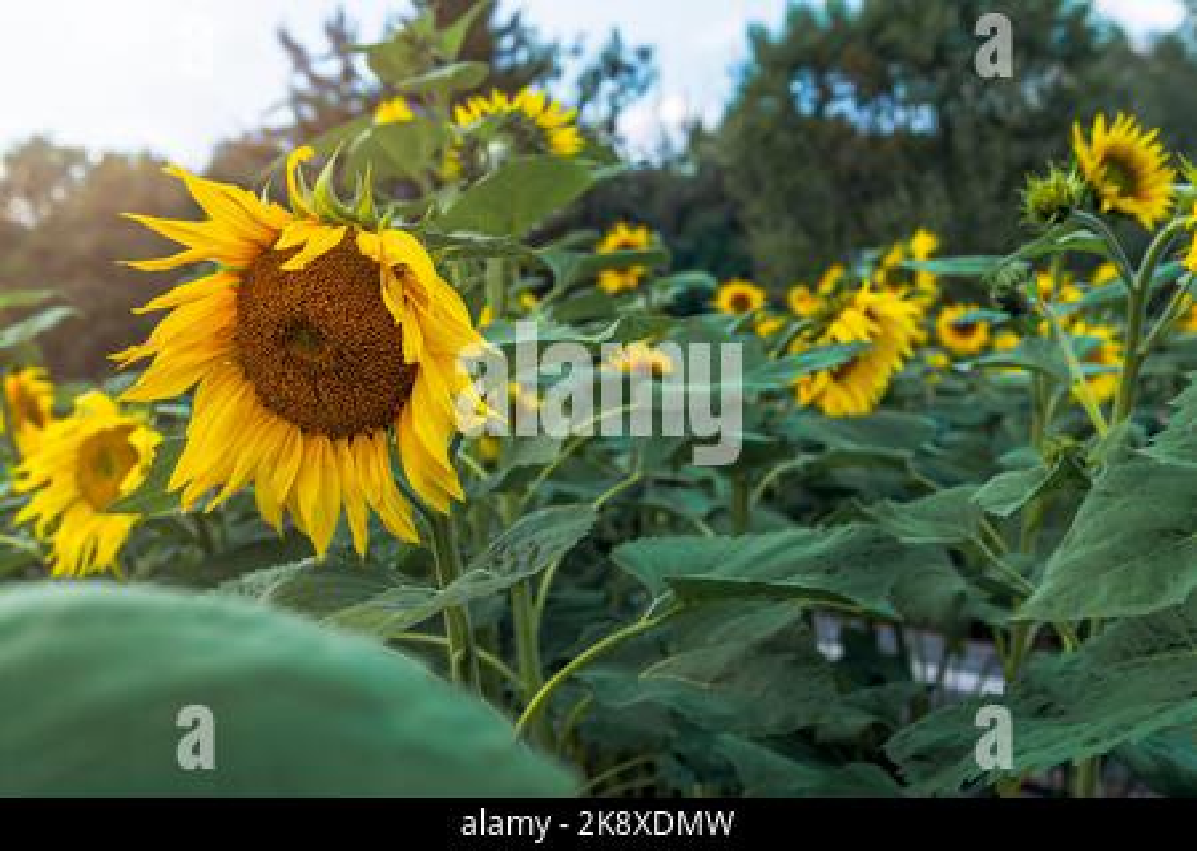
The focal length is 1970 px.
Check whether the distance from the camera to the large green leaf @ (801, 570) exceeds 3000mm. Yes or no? no
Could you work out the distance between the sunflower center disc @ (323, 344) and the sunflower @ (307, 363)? 27mm
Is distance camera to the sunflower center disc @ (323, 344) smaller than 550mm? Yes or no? no
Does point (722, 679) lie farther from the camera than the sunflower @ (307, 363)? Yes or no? yes
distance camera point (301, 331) 1155mm
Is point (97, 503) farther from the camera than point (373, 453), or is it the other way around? point (97, 503)
